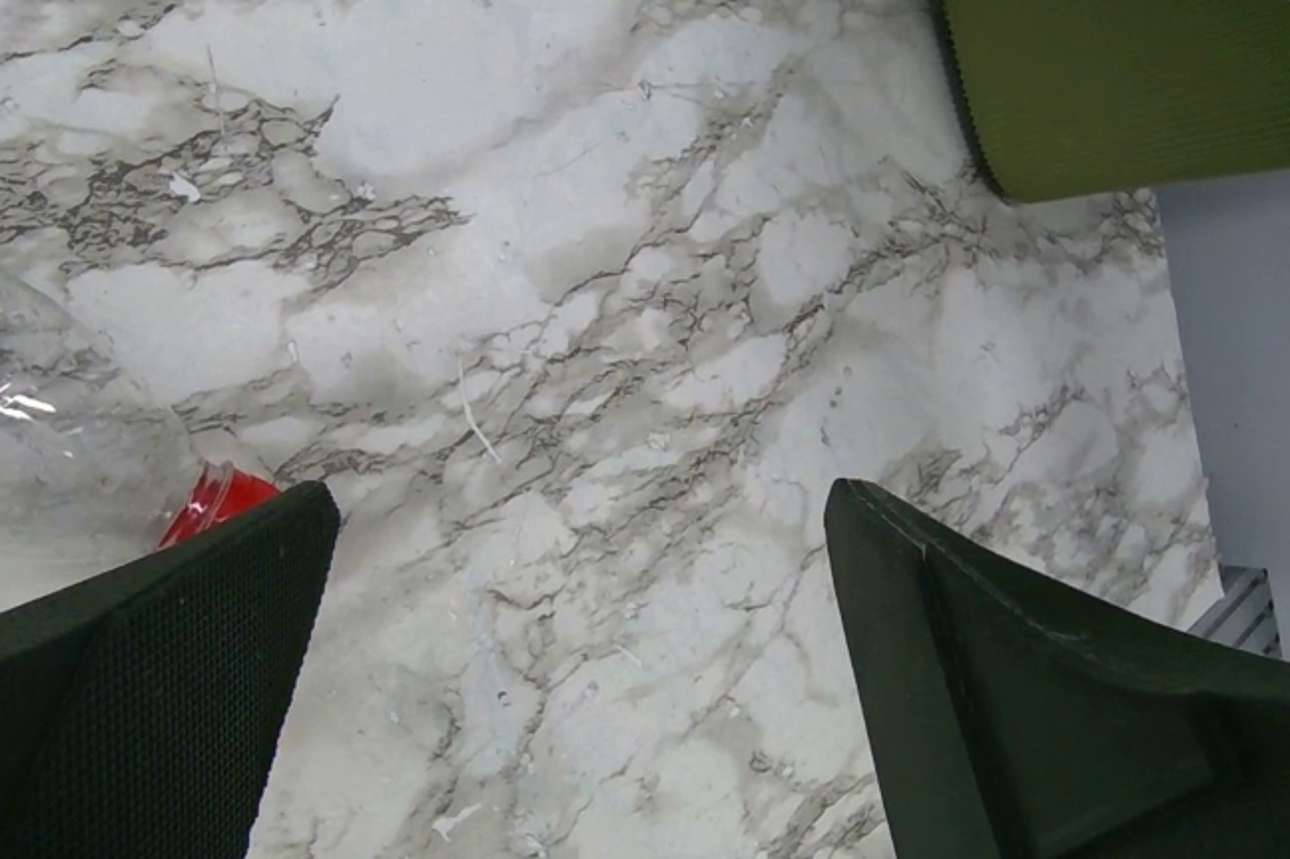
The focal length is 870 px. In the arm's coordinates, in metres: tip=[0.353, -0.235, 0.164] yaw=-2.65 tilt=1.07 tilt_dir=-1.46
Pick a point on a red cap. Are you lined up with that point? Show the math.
Red cap: at (216, 495)
Where the gripper would land if it went straight down: (319, 482)
Error right in the image: about -0.038 m
Error up in the image: about -0.001 m
Image right, in the arm's axes = (cos(yaw), sin(yaw)) = (cos(-2.65), sin(-2.65)) = (-0.882, -0.472)
Image up, in the arm's axes = (-sin(yaw), cos(yaw)) = (0.472, -0.882)
Move = error right * image right + error up * image up = -0.038 * (-0.882, -0.472) + (-0.001) * (0.472, -0.882) = (0.033, 0.019) m
Goal = tip + move = (0.353, -0.235) + (0.033, 0.019) = (0.386, -0.216) m
Distance to move = sqrt(0.033^2 + 0.019^2) = 0.038 m
Lined up (within 0.02 m)? 0.038 >= 0.02, so no
